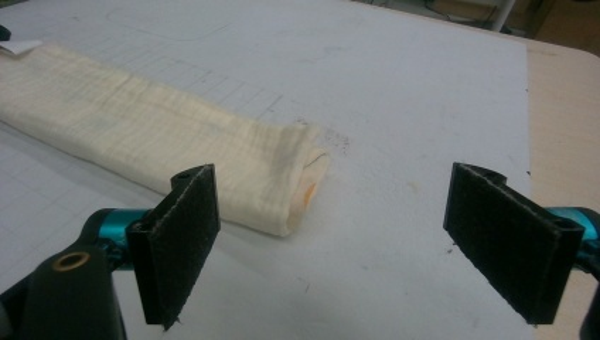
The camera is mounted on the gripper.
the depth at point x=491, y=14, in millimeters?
1857 mm from the camera.
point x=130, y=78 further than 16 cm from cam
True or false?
true
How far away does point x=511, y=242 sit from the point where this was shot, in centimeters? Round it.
It's 7 cm away.
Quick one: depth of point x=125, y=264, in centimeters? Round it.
The camera is 7 cm from point x=125, y=264.
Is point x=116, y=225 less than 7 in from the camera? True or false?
true
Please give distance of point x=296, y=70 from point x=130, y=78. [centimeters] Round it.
It comes to 14 cm.
